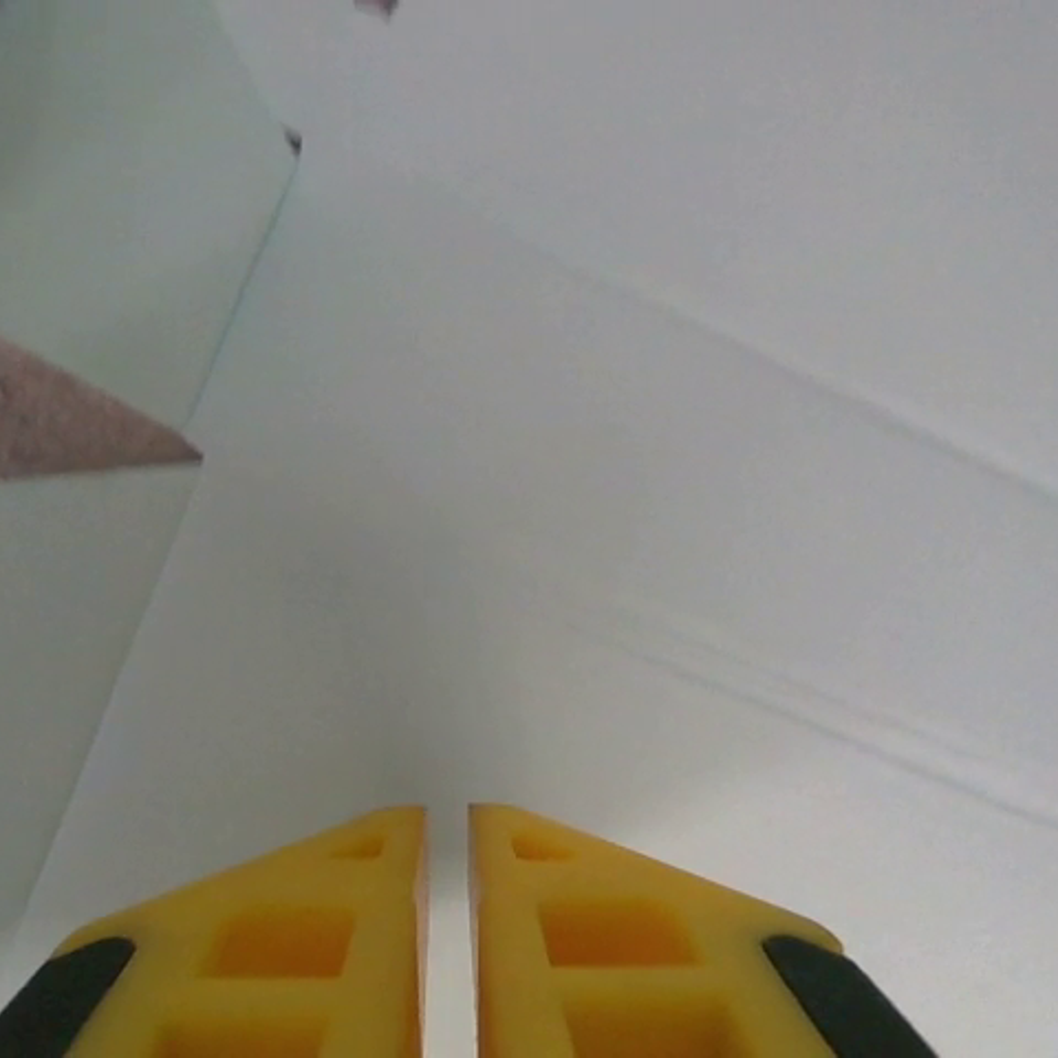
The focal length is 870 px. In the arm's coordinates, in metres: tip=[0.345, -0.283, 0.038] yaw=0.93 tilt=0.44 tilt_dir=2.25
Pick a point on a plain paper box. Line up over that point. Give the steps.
Plain paper box: pixel (611, 508)
Where the gripper would land: (429, 799)
Error right in the image ≈ 0.023 m
Error up in the image ≈ 0.038 m
Image right, in the arm's axes = (cos(yaw), sin(yaw)) = (cos(0.93), sin(0.93)) = (0.598, 0.802)
Image up, in the arm's axes = (-sin(yaw), cos(yaw)) = (-0.802, 0.598)
Move = error right * image right + error up * image up = 0.023 * (0.598, 0.802) + 0.038 * (-0.802, 0.598) = (-0.017, 0.041) m
New position = tip + move = (0.345, -0.283) + (-0.017, 0.041) = (0.328, -0.242) m
Distance to move = sqrt((-0.017)^2 + 0.041^2) = 0.044 m
Lined up to begin with (within 0.02 m)? 0.044 >= 0.02, so no
